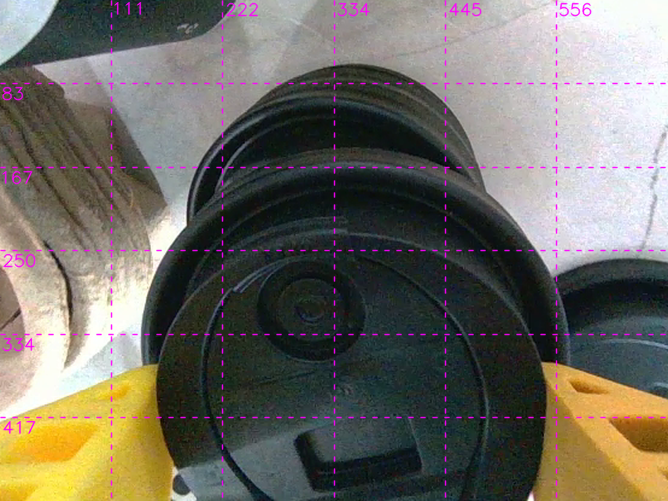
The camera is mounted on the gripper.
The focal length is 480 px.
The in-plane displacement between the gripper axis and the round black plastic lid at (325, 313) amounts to 0.4 centimetres to the left and 2.3 centimetres up.
